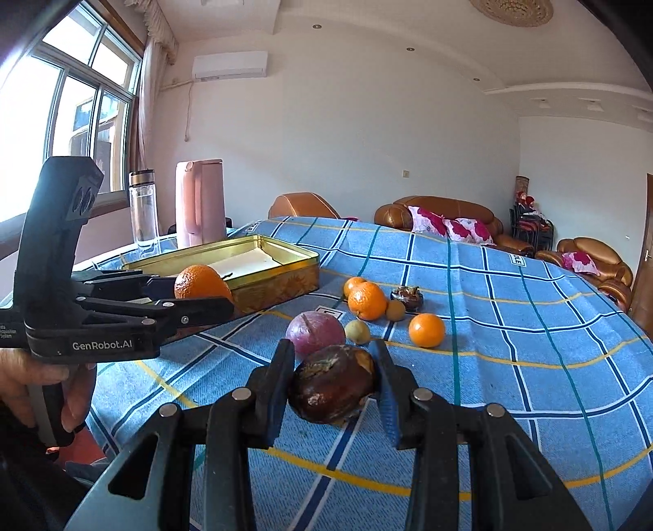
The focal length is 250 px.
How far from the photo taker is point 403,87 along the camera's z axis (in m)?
2.314

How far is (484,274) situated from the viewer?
396 mm

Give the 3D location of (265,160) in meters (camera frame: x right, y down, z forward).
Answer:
(-0.664, -1.250, 2.325)

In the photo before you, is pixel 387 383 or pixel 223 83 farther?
pixel 223 83

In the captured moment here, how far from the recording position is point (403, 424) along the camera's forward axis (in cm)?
6.4

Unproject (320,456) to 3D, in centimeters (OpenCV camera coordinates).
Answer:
(-0.6, 11.3, 13.3)

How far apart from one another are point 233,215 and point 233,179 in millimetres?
386

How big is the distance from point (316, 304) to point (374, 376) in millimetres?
241

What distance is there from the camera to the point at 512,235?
10.348ft

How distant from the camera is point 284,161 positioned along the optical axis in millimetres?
2388

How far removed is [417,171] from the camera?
279.2 centimetres

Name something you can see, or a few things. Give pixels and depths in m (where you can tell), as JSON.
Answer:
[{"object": "lone orange", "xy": [427, 330], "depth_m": 0.240}, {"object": "blue checked tablecloth", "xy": [510, 347], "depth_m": 0.232}, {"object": "purple round fruit", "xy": [314, 332], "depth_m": 0.198}, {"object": "small tan fruit", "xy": [395, 311], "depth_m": 0.292}, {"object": "clear bottle", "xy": [143, 208]}, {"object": "dark brown fruit", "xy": [333, 384], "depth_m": 0.085}]

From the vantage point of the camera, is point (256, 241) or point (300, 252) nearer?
point (300, 252)

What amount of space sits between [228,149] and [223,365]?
8.534 feet

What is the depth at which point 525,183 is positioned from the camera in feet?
10.161

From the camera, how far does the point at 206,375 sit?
0.629ft

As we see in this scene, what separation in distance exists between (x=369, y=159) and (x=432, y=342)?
2.797 meters

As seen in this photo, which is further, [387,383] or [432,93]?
[432,93]
